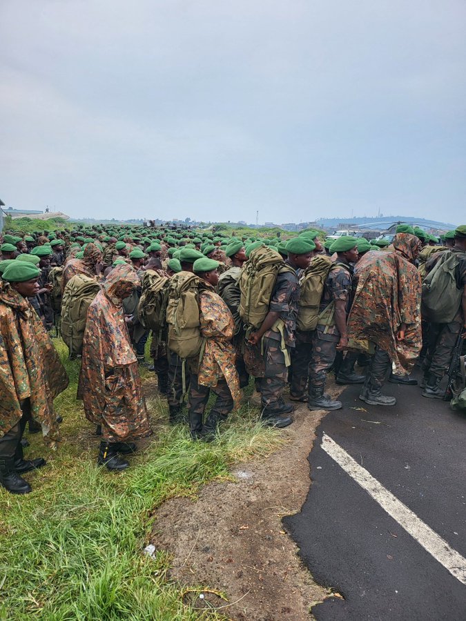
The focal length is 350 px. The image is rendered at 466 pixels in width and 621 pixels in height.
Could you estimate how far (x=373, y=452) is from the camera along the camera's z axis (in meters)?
3.52

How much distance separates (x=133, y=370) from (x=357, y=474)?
229 centimetres

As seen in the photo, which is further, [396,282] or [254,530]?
[396,282]

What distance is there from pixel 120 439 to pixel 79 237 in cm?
1357

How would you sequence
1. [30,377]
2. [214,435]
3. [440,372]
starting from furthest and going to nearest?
[440,372] > [214,435] > [30,377]

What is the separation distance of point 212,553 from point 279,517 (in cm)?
58

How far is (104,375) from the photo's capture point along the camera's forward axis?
3.34 metres

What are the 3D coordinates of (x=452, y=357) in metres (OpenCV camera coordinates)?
(2.98, 0.63, 4.80)

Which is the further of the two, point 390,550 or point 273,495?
point 273,495

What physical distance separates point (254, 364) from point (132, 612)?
278 cm

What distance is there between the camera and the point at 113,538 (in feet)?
8.39

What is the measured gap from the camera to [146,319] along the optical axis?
461 cm

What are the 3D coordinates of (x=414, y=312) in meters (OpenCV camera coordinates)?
(2.21, 0.02, 4.31)

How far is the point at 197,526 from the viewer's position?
104 inches

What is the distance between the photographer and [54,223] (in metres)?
50.0

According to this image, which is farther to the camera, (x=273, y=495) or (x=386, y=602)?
(x=273, y=495)

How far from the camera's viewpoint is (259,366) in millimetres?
4402

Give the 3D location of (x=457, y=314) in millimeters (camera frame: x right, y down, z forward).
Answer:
(2982, 50, 4699)

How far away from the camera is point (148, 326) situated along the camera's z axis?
4.62 m

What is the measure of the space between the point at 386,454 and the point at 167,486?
2134 millimetres

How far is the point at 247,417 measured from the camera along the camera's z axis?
437cm

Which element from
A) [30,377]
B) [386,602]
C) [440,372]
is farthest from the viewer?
[440,372]

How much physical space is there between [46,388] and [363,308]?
3.61 m
